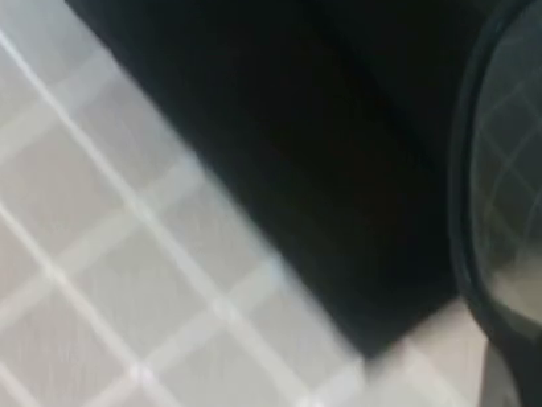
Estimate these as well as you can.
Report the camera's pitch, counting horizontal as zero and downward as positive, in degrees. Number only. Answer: 84
